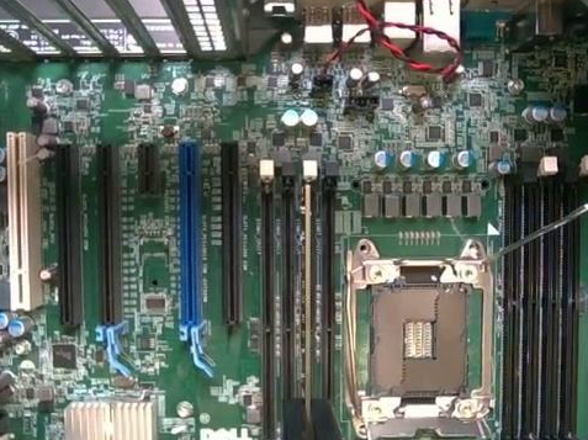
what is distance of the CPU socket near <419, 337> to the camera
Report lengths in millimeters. 251 mm.
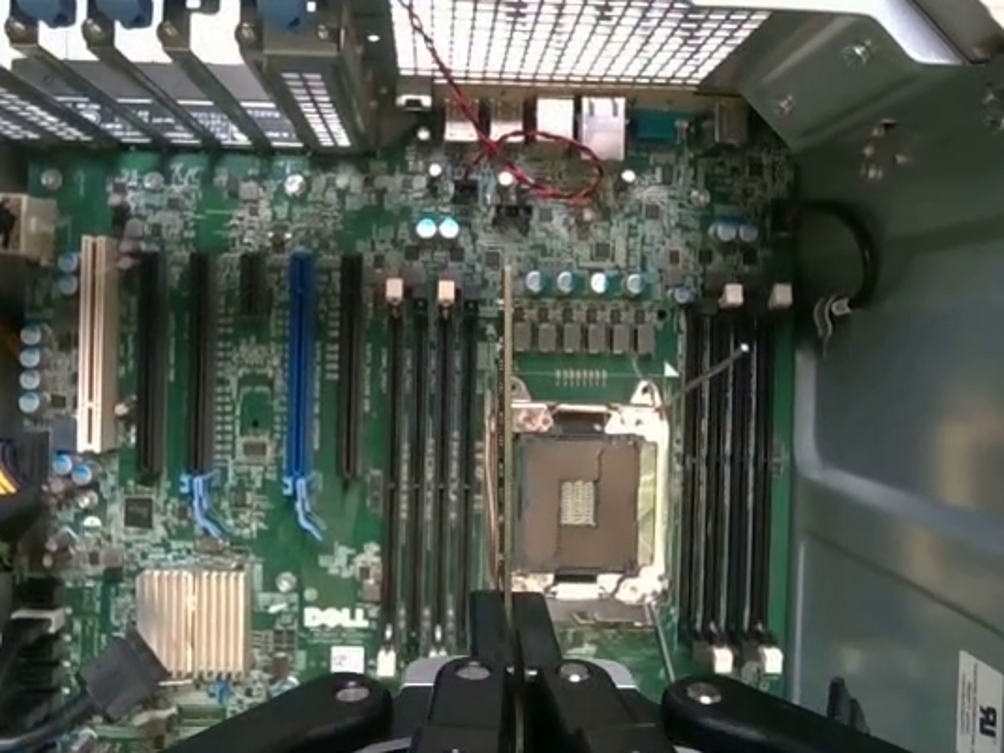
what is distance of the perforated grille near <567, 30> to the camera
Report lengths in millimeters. 225 mm.
